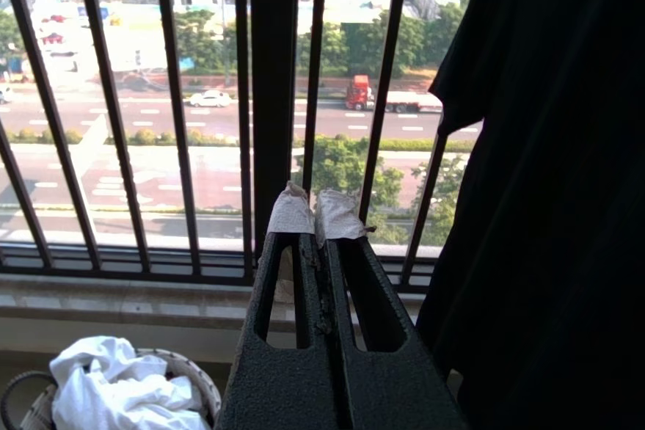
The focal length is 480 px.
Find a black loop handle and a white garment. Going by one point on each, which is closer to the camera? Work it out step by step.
Black loop handle: at (39, 375), depth ≈ 94.5 cm
White garment: at (131, 424), depth ≈ 83.0 cm
Comparison: 83.0 < 94.5
Answer: white garment
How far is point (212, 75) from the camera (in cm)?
92.2
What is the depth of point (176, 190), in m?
1.113
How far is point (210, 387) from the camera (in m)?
0.968
